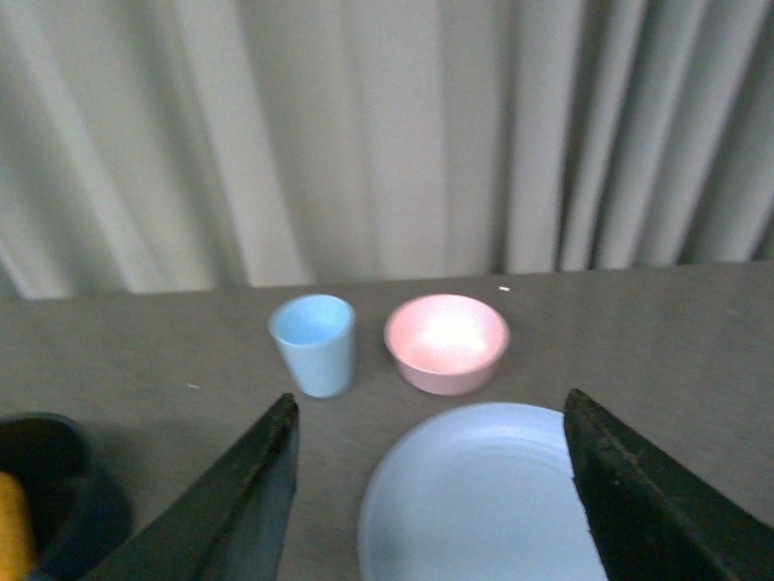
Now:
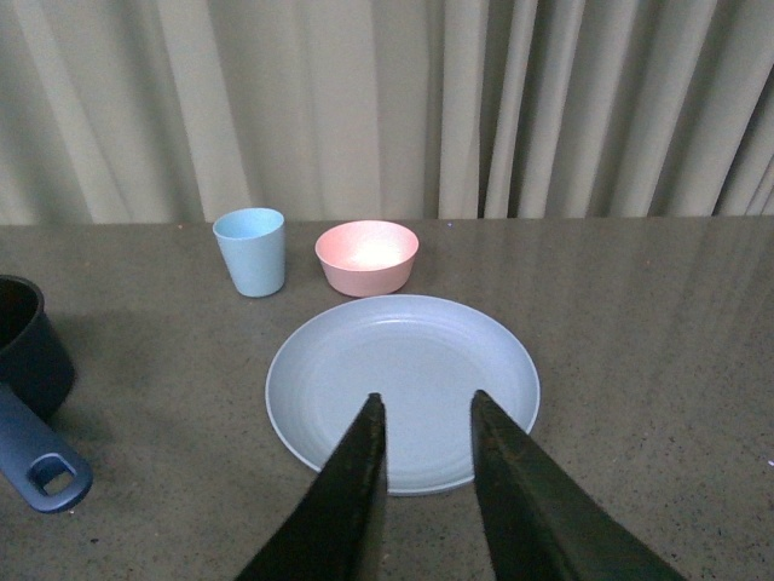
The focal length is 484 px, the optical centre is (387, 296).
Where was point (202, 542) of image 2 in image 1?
out of view
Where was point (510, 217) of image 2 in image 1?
[592, 268]
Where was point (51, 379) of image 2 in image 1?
[109, 543]
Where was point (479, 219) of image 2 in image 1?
[557, 273]
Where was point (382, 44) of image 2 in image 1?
[451, 93]
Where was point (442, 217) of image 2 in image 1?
[513, 270]
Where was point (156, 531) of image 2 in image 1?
out of view
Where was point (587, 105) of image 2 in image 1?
[687, 145]
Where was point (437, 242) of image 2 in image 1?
[513, 307]
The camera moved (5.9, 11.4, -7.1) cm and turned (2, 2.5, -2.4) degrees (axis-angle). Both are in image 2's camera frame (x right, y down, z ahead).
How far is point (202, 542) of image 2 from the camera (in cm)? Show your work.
Same point in image 1: out of view, so can't triangulate
Estimated depth ≈ 31.4 cm
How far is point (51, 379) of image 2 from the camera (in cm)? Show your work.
Same point in image 1: (109, 543)
Lens distortion: small
With the camera's turn undone = (109, 543) rotated by (-2, -2.5, 2.4) degrees = (64, 559)
Disparity in y = 559 - 379 = 180 px
Pixels from centre = 559 - 296 = 263 px
Depth = (focal length · move down - pixels from centre · move ahead) / disparity = (484 · 11.4 - 263 · (-7.1)) / 180 = (5517.6 - (-1867.3)) / 180 = 7384.9 / 180 = 41.0 cm
